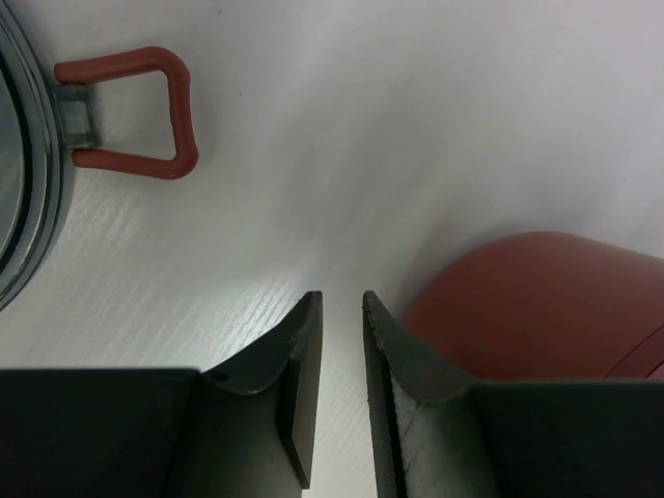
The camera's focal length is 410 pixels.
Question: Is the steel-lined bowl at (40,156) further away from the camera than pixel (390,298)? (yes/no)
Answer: no

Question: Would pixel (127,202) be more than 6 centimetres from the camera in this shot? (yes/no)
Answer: yes

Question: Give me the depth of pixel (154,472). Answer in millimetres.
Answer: 29 millimetres

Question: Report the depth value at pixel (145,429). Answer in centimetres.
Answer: 3.1 centimetres

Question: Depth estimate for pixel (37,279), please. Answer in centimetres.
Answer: 13.3 centimetres

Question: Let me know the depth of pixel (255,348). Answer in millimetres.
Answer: 94 millimetres

